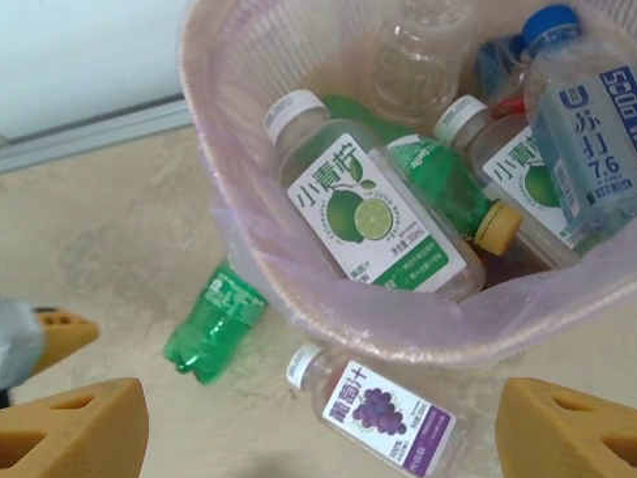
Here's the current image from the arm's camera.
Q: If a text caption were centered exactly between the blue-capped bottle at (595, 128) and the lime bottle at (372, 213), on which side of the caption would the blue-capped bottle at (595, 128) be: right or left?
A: right
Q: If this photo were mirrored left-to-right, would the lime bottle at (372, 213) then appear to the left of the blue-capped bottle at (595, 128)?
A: no
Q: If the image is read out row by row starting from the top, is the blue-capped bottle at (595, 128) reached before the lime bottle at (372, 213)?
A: yes
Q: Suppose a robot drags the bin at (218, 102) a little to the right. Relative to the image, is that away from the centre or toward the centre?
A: toward the centre
